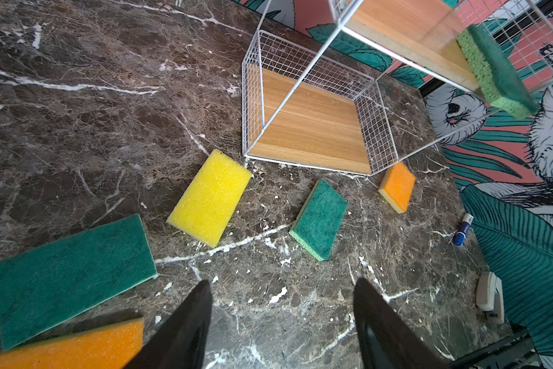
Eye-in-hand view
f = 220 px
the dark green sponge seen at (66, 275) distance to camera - 22 cm.
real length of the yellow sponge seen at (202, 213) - 11 cm.
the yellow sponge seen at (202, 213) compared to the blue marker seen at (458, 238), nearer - The yellow sponge.
